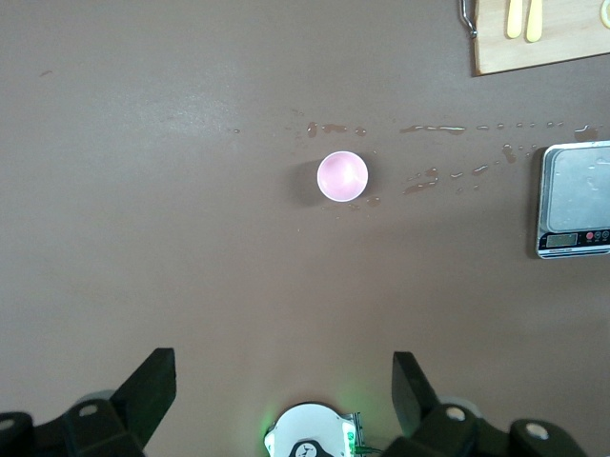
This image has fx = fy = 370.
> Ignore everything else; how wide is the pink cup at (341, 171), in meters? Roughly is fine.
0.08 meters
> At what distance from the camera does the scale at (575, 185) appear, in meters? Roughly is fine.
0.62 meters
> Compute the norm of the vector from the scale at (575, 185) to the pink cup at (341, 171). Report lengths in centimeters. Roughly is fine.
40 centimeters
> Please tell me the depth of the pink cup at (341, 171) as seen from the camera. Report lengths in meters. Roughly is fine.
0.61 meters
